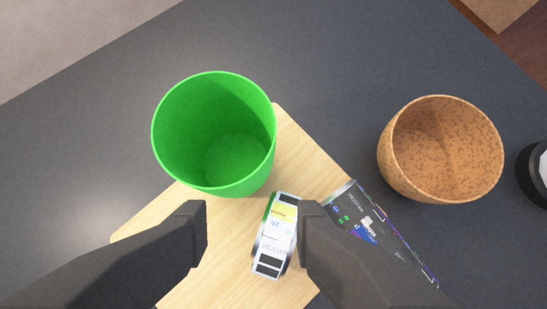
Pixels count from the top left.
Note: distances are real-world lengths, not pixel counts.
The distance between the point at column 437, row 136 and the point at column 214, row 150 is 0.281 m.
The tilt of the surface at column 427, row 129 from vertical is 25°.
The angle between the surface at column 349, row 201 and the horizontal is 2°.
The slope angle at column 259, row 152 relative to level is 0°.
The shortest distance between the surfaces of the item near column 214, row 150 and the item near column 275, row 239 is 0.014 m.
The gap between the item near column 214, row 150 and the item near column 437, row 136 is 0.117 m.
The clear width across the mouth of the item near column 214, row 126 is 0.093 m.
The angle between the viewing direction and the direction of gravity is 14°.
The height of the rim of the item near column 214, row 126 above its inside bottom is 0.132 m.
